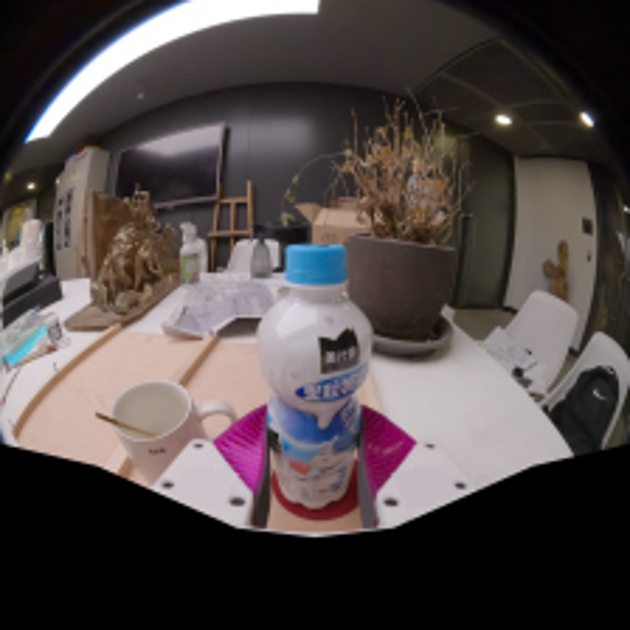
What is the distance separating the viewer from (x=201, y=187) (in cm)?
205.8

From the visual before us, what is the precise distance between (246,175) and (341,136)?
1.08 meters

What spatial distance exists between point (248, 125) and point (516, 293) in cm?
423.3

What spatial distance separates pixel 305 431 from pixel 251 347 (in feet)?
1.12

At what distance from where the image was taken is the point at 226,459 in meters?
0.09

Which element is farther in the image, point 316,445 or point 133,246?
point 133,246

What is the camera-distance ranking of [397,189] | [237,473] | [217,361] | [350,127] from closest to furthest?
1. [237,473]
2. [217,361]
3. [397,189]
4. [350,127]

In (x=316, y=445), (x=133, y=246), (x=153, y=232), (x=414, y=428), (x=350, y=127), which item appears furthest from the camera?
(x=350, y=127)

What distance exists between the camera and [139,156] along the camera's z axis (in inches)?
70.12

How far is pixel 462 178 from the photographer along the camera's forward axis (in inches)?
94.02

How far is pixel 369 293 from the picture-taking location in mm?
436

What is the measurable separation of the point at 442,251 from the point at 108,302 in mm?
764

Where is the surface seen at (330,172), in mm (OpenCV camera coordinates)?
(141, -1427, 2203)

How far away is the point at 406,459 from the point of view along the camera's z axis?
86 millimetres

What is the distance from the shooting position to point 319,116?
6.401 feet

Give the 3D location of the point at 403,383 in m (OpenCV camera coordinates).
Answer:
(0.134, 0.108, 0.351)

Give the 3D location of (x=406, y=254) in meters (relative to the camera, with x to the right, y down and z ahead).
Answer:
(0.146, -0.096, 0.373)

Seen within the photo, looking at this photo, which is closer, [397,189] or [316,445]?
[316,445]

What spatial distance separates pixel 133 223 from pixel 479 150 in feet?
12.63

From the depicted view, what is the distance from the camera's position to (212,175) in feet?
6.67

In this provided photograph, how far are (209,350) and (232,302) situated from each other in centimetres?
24.8

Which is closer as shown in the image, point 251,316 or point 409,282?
point 409,282

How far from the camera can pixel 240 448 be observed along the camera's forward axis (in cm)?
9.6
